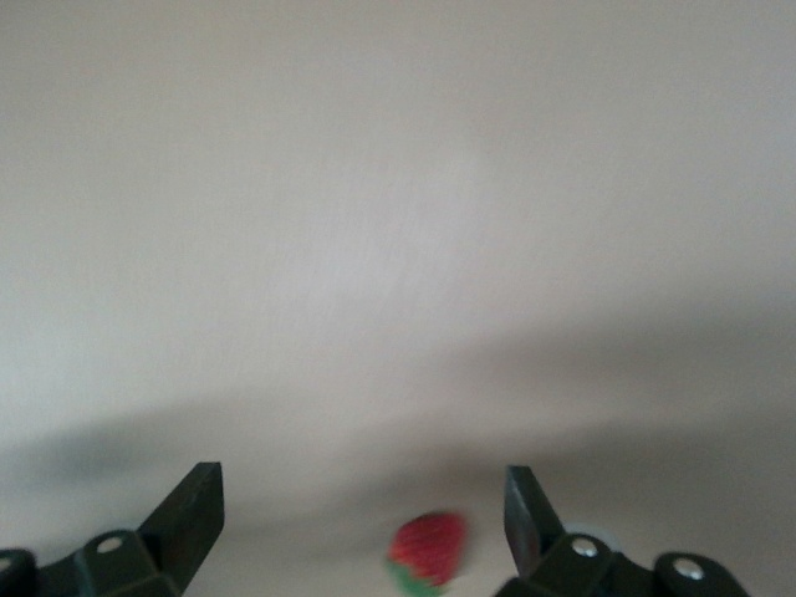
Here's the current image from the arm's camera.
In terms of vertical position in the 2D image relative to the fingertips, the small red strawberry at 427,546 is further down.
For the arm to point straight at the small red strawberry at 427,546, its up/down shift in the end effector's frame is 6.5 centimeters down.
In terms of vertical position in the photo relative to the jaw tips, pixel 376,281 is further up.
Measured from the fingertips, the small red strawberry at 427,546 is 9.0 centimeters away.
